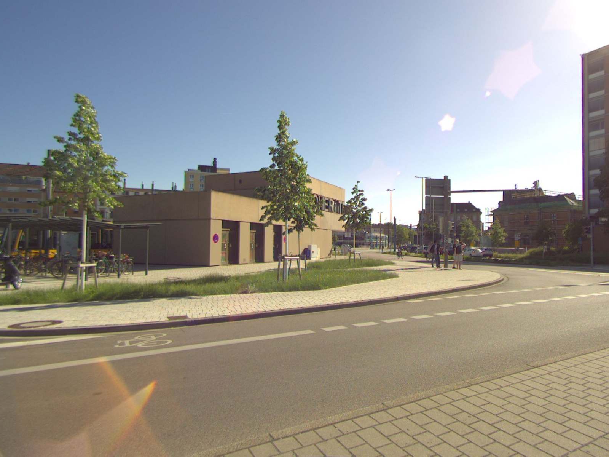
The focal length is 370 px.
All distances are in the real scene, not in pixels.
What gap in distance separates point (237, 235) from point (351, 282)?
1405 cm

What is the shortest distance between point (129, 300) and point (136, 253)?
59.1 feet

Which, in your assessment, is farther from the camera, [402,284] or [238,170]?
[238,170]

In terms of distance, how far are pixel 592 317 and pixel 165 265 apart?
20575 mm

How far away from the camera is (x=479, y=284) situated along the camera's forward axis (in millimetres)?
13302

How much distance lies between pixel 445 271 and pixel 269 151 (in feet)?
35.4

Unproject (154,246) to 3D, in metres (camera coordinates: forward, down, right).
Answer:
(25.75, 1.17, -10.00)

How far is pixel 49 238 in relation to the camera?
24841mm

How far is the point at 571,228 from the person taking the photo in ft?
183

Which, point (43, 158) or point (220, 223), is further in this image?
point (220, 223)

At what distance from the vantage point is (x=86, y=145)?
12.0 m

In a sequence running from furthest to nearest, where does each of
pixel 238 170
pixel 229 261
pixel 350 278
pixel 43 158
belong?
pixel 238 170 > pixel 229 261 > pixel 350 278 > pixel 43 158

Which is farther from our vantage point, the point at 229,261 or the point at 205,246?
the point at 229,261

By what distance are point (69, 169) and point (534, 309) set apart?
493 inches

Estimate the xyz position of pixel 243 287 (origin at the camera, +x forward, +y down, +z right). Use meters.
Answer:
(11.75, 1.76, -1.88)

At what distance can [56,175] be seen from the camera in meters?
10.8

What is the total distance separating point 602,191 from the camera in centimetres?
4629

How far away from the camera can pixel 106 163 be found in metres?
11.9

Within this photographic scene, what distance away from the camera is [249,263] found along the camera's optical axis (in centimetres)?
2437

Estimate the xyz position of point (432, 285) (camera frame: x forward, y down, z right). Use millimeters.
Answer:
(12074, 1785, 4221)

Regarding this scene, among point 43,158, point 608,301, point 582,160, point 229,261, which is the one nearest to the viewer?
point 608,301

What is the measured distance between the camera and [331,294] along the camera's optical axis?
10.0m

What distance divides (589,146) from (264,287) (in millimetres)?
82170
